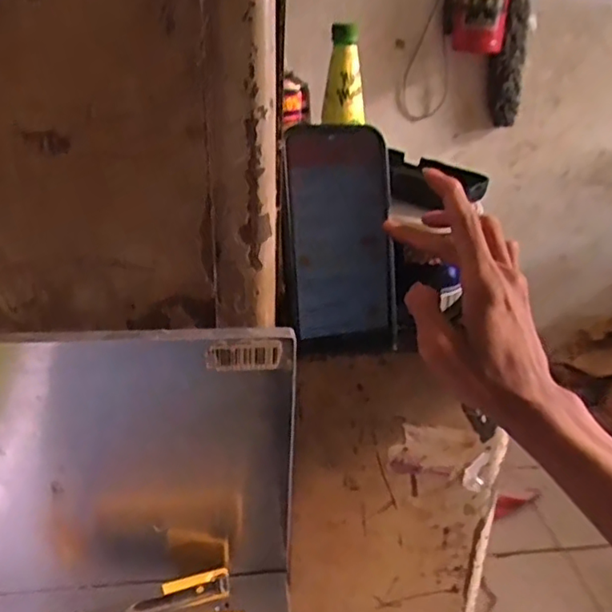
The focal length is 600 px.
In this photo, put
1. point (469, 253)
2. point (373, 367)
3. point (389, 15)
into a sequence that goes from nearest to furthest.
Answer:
point (469, 253)
point (373, 367)
point (389, 15)

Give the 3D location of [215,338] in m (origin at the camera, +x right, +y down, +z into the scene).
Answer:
(-0.048, 0.017, 0.320)

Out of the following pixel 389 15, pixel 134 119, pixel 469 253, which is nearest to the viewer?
pixel 134 119

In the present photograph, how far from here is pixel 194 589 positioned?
0.37 m

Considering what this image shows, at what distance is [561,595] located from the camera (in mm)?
1209

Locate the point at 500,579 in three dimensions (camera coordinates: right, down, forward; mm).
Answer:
(461, 649, 1433)

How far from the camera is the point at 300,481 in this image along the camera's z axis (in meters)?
0.44

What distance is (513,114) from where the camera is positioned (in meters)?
1.92

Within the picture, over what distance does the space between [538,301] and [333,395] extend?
7.295 feet

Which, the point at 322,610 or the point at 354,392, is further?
the point at 322,610

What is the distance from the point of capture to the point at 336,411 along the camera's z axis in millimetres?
418

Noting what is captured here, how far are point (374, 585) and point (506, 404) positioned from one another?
0.23m

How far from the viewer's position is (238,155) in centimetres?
32.0

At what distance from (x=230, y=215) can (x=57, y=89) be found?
104 millimetres

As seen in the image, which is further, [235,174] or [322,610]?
[322,610]

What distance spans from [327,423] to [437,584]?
0.20m

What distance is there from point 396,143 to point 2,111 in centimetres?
168.4

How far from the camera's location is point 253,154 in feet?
1.06

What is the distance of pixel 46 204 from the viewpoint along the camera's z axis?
31.6cm

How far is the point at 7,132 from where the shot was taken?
0.30 m

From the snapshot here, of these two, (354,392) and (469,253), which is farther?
(354,392)

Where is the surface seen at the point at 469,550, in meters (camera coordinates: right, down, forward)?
(0.134, 0.202, 0.498)

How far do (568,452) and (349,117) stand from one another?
47.9 centimetres
